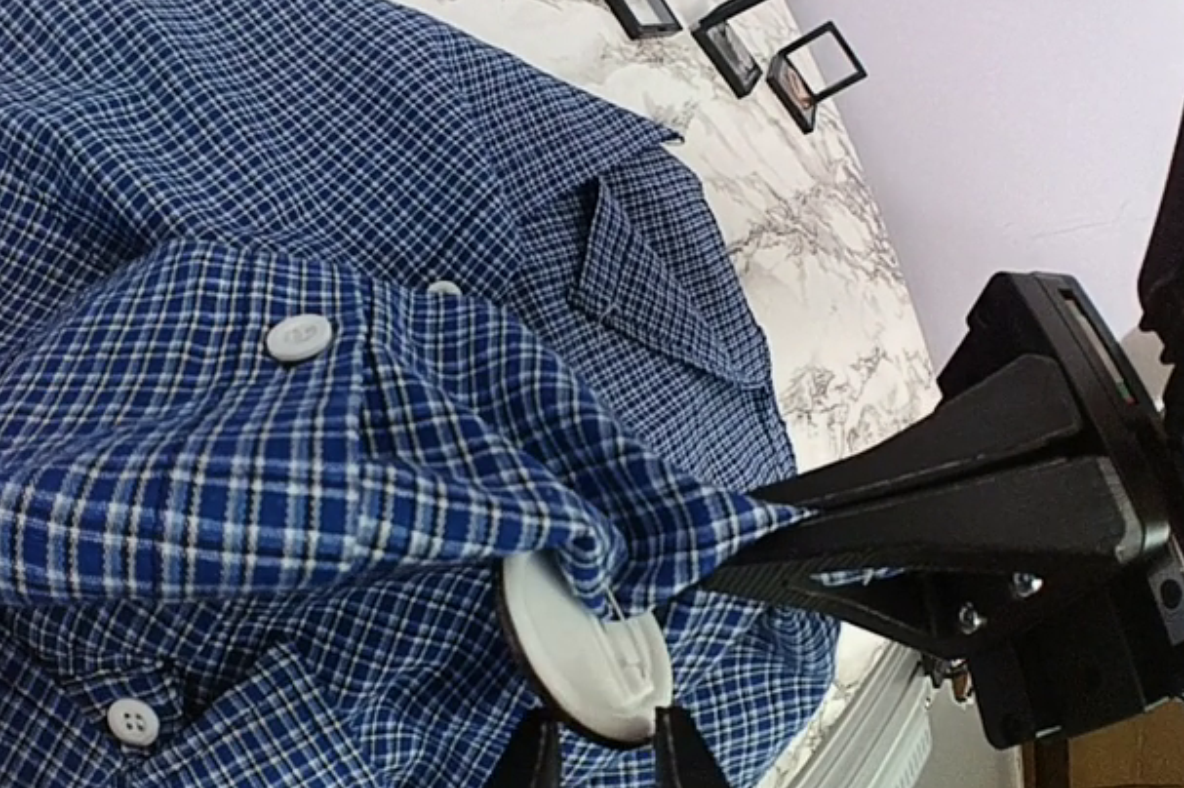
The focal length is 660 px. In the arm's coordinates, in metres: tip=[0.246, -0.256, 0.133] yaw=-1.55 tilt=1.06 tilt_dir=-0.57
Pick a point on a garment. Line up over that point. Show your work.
Garment: pixel (223, 535)
Spot straight below the gripper: (608, 732)
Error right in the image ≈ -0.056 m
Error up in the image ≈ 0.026 m
Image right, in the arm's axes = (cos(yaw), sin(yaw)) = (cos(-1.55), sin(-1.55)) = (0.021, -1.000)
Image up, in the arm's axes = (-sin(yaw), cos(yaw)) = (1.000, 0.021)
Move = error right × image right + error up × image up = -0.056 × (0.021, -1.000) + 0.026 × (1.000, 0.021) = (0.025, 0.057) m
Goal = tip + move = (0.246, -0.256) + (0.025, 0.057) = (0.271, -0.199) m
Distance to move = √(0.025² + 0.057²) = 0.062 m
Lined up already (within 0.02 m)? 0.062 ≥ 0.02, so no
